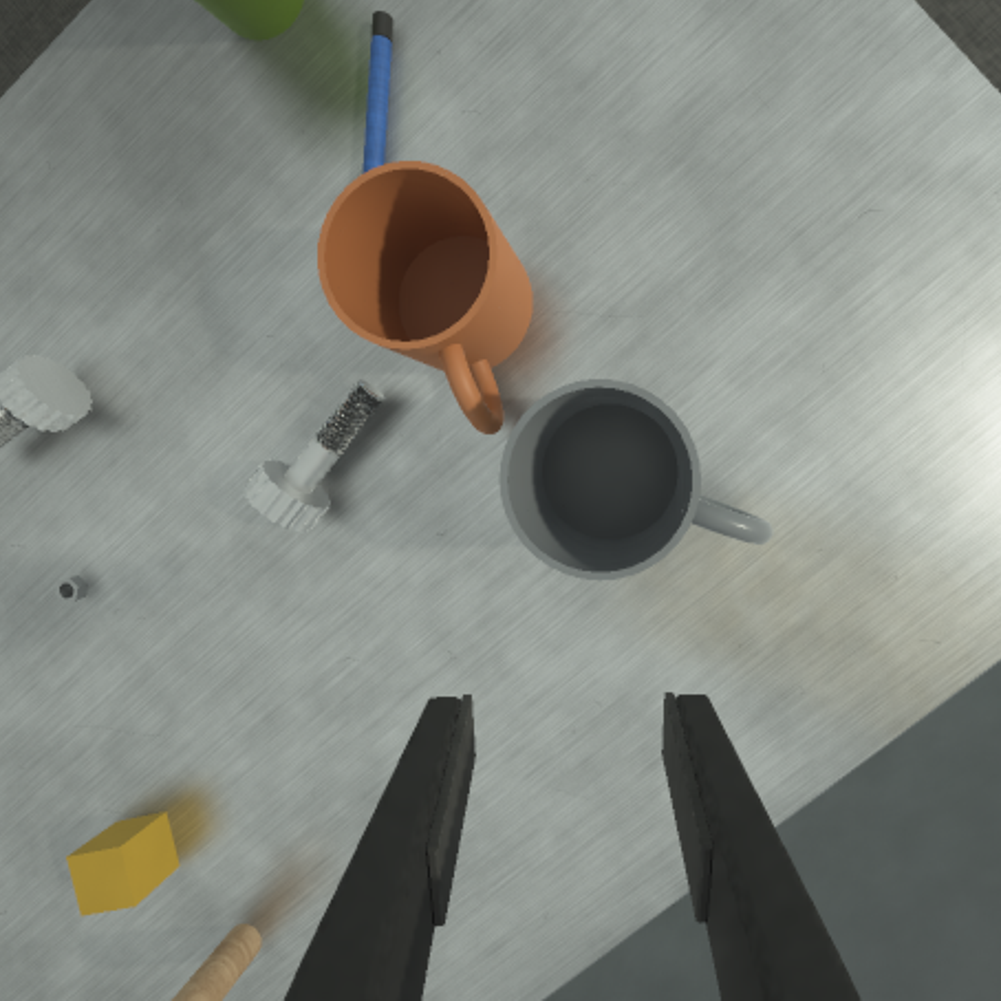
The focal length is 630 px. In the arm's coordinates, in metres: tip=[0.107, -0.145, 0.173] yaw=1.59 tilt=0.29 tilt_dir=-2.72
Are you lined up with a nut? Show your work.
Nut: pixel (76, 585)
Going straight down, the gripper lands at: (610, 559)
Error right in the picture: about -0.293 m
Error up in the picture: about -0.017 m
Picture right, in the arm's axes = (cos(yaw), sin(yaw)) = (cos(1.59), sin(1.59)) = (-0.019, 1.000)
Picture up, in the arm's axes = (-sin(yaw), cos(yaw)) = (-1.000, -0.019)
Move = error right * picture right + error up * picture up = -0.293 * (-0.019, 1.000) + (-0.017) * (-1.000, -0.019) = (0.023, -0.293) m
New position = tip + move = (0.107, -0.145) + (0.023, -0.293) = (0.130, -0.438) m
Length of the move = sqrt(0.023^2 + (-0.293)^2) = 0.294 m
Lined up (within 0.02 m)? 0.294 >= 0.02, so no
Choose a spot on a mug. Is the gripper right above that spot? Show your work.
Mug: pixel (609, 481)
Going straight down, the gripper lands at: (610, 559)
Error right in the picture: about 0.000 m
Error up in the picture: about 0.040 m
Picture right, in the arm's axes = (cos(yaw), sin(yaw)) = (cos(1.59), sin(1.59)) = (-0.019, 1.000)
Picture up, in the arm's axes = (-sin(yaw), cos(yaw)) = (-1.000, -0.019)
Move = error right * picture right + error up * picture up = 0.000 * (-0.019, 1.000) + 0.040 * (-1.000, -0.019) = (-0.040, -0.001) m
New position = tip + move = (0.107, -0.145) + (-0.040, -0.001) = (0.067, -0.146) m
Length of the move = sqrt((-0.040)^2 + (-0.001)^2) = 0.040 m
Lined up (within 0.02 m)? 0.040 >= 0.02, so no
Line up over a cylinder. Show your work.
Cylinder: pixel (223, 966)
Going straight down, the gripper lands at: (610, 559)
Error right in the picture: about -0.198 m
Error up in the picture: about -0.208 m
Picture right, in the arm's axes = (cos(yaw), sin(yaw)) = (cos(1.59), sin(1.59)) = (-0.019, 1.000)
Picture up, in the arm's axes = (-sin(yaw), cos(yaw)) = (-1.000, -0.019)
Move = error right * picture right + error up * picture up = -0.198 * (-0.019, 1.000) + (-0.208) * (-1.000, -0.019) = (0.212, -0.194) m
New position = tip + move = (0.107, -0.145) + (0.212, -0.194) = (0.319, -0.339) m
Length of the move = sqrt(0.212^2 + (-0.194)^2) = 0.287 m
Already lined up (within 0.02 m)? 0.287 >= 0.02, so no
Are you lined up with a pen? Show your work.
Pen: pixel (378, 91)
Going straight down, the gripper lands at: (610, 559)
Error right in the picture: about -0.116 m
Error up in the picture: about 0.235 m
Picture right, in the arm's axes = (cos(yaw), sin(yaw)) = (cos(1.59), sin(1.59)) = (-0.019, 1.000)
Picture up, in the arm's axes = (-sin(yaw), cos(yaw)) = (-1.000, -0.019)
Move = error right * picture right + error up * picture up = -0.116 * (-0.019, 1.000) + 0.235 * (-1.000, -0.019) = (-0.233, -0.120) m
New position = tip + move = (0.107, -0.145) + (-0.233, -0.120) = (-0.126, -0.265) m
Length of the move = sqrt((-0.233)^2 + (-0.120)^2) = 0.262 m
Lined up (within 0.02 m)? 0.262 >= 0.02, so no
